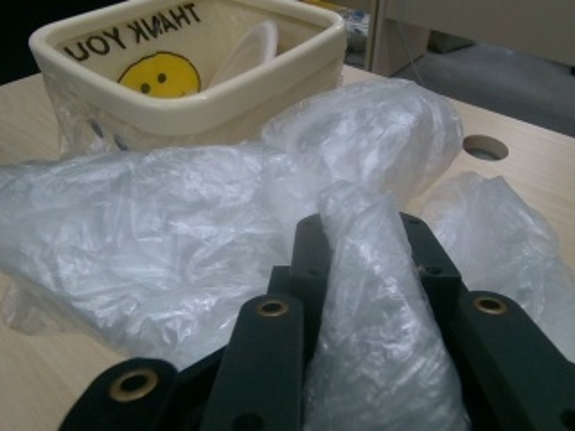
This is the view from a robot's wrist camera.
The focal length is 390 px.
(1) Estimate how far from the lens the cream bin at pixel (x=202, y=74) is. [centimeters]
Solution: 36.6 centimeters
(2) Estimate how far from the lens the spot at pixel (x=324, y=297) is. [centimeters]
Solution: 8.0 centimeters
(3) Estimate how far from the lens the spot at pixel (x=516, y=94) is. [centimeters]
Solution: 183.5 centimeters
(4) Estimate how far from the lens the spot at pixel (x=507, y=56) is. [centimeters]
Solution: 216.4 centimeters
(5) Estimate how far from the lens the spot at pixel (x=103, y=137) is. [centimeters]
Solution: 24.9 centimeters
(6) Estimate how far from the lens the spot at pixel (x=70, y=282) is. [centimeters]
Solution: 12.5 centimeters
